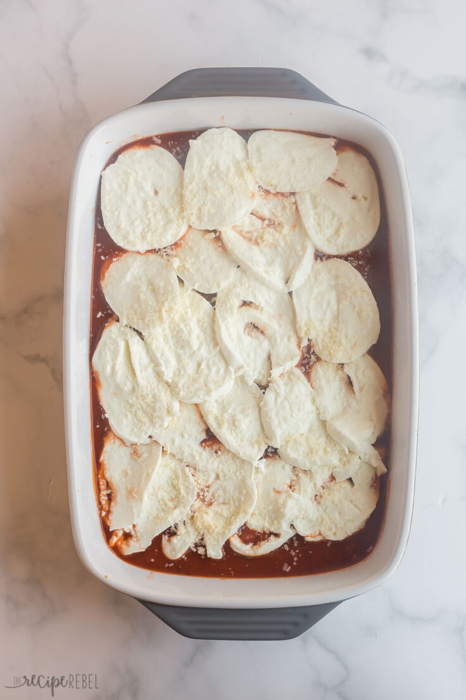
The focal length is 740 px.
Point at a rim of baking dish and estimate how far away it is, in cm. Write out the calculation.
Position in the image: (78, 352)
Endpoints: (221, 100), (228, 604)
Apparent size = sqrt((228 - 221)**2 + (604 - 100)**2) = 504 px
Real size ~ 32.9 cm
Distance = focal length * real size / apparent size = 740 * 32.9 / 504 = 48.3 cm
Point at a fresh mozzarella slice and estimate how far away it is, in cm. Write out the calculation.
Position in the image: (132, 385)
Endpoints: (107, 324), (148, 441)
Apparent size = sqrt((148 - 107)**2 + (441 - 324)**2) = 124 px
Real size ~ 8.4 cm
Distance = focal length * real size / apparent size = 740 * 8.4 / 124 = 50.1 cm
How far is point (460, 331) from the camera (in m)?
0.540
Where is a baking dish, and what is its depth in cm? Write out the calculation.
Position in the image: (240, 593)
Endpoints: (235, 68), (240, 635)
Apparent size = sqrt((240 - 235)**2 + (635 - 68)**2) = 567 px
Real size ~ 37.2 cm
Distance = focal length * real size / apparent size = 740 * 37.2 / 567 = 48.6 cm
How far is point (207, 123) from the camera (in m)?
0.497
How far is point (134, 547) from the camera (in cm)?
51.0
